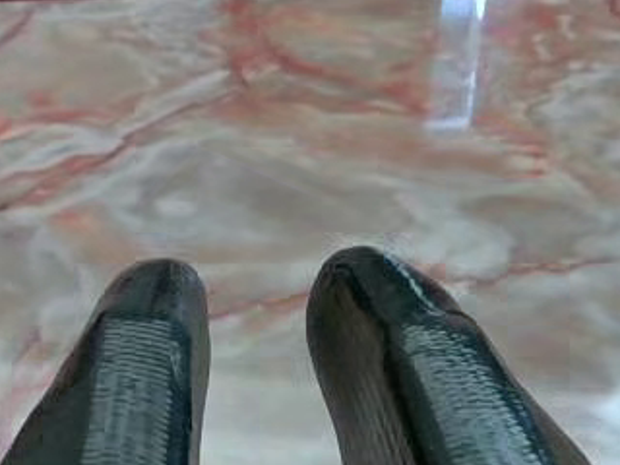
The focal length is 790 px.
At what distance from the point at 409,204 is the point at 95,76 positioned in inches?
12.35

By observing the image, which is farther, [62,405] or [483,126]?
[483,126]

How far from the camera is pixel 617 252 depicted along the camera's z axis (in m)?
0.384

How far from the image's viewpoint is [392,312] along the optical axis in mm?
79

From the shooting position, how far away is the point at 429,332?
0.074 metres

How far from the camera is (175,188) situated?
17.37 inches

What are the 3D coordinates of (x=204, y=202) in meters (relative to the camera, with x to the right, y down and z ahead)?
(-0.058, -0.016, 0.427)

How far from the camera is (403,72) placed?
0.608 m

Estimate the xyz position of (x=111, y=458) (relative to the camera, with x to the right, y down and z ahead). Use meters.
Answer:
(-0.015, 0.018, 0.060)

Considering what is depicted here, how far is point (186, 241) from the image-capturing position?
0.392 metres

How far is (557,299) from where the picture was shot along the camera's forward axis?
351 mm

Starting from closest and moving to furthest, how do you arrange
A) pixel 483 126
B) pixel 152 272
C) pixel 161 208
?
pixel 152 272 < pixel 161 208 < pixel 483 126

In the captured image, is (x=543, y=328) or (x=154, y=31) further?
(x=154, y=31)

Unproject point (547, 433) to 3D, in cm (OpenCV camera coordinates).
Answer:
(1.9, 1.6, 6.8)

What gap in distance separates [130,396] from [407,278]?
3.6 cm

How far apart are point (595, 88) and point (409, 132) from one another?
0.502ft

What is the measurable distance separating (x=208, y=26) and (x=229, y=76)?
153 millimetres

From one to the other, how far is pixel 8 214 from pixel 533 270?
27.0cm

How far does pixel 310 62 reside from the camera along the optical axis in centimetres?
63.1

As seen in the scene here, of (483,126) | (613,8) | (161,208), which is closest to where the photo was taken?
(161,208)

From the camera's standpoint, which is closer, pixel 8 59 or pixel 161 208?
pixel 161 208

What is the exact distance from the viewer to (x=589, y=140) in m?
0.496

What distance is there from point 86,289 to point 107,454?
306 millimetres
